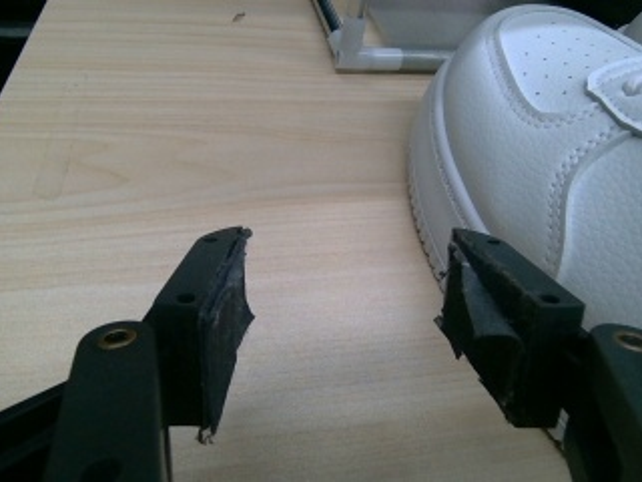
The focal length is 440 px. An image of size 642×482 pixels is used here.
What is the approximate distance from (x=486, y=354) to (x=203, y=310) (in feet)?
0.164

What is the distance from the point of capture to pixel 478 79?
0.497ft

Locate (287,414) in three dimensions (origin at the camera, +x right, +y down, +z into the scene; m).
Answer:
(-0.009, 0.047, 0.117)

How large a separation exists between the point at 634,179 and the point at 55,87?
22.8cm

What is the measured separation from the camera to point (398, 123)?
213 millimetres

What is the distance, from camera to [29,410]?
0.202ft

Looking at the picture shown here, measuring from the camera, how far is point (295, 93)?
0.220m

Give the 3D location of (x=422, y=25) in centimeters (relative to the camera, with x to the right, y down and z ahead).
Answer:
(6.6, -14.0, 28.3)

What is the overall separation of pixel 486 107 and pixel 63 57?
205 millimetres

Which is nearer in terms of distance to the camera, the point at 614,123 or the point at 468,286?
the point at 468,286

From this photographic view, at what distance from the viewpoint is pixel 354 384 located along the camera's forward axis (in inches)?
4.93

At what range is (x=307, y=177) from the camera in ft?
0.589

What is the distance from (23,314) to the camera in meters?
0.126

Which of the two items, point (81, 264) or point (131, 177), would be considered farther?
point (131, 177)

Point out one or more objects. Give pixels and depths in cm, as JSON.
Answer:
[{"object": "sneaker", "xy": [588, 151], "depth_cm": 11.3}]

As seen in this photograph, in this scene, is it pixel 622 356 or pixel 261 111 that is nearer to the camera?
pixel 622 356

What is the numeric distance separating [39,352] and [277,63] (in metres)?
0.182

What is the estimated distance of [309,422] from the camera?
0.382 feet
